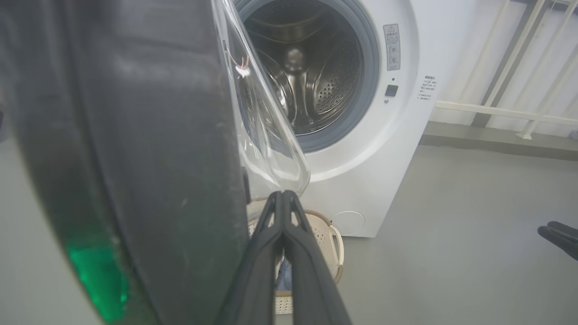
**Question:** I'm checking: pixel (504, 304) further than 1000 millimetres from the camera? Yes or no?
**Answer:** No

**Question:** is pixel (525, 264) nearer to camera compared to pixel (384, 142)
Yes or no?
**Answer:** No

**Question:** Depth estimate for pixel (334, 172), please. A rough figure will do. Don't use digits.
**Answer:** Five hundred sixty-six millimetres

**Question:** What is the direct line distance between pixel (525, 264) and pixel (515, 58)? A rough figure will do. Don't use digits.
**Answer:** One thousand one hundred eighty-one millimetres

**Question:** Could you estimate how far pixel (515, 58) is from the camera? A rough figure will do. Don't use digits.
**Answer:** One thousand one hundred ninety millimetres

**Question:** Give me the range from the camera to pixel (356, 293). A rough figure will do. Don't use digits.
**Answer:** Five hundred sixty millimetres

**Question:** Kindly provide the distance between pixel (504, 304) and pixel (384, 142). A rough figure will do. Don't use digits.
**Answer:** Five hundred fifty-one millimetres

